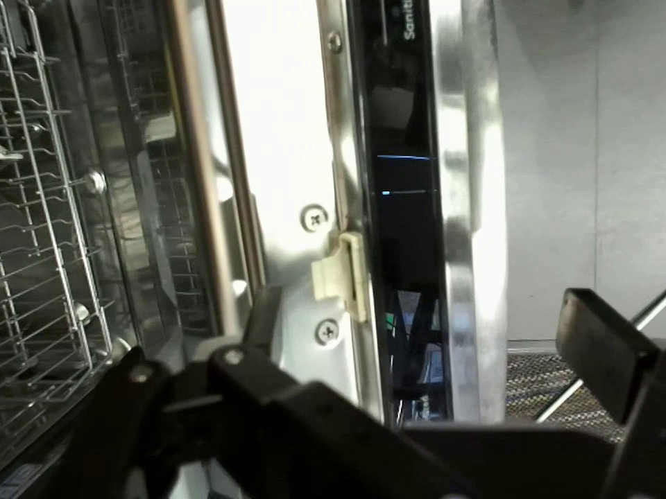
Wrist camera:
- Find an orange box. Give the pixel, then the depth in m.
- orange box not visible
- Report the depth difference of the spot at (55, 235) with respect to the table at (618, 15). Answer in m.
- not in view
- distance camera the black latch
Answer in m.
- not in this picture
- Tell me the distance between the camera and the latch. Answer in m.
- about 0.190 metres
